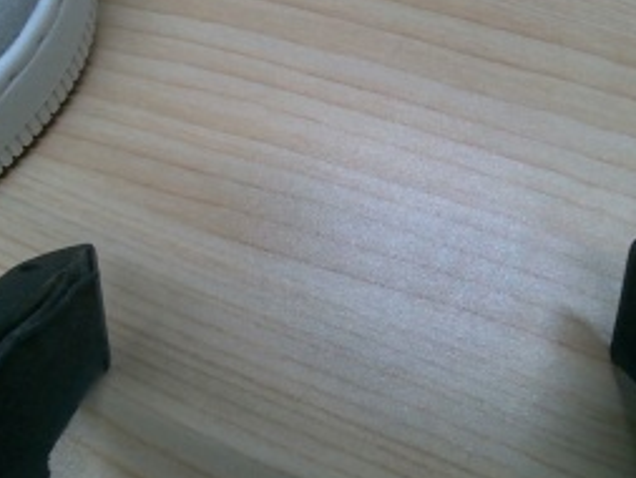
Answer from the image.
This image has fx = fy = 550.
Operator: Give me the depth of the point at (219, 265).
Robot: 108 millimeters
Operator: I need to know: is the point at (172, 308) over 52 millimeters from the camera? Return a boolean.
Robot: True
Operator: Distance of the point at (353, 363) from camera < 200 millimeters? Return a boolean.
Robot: True
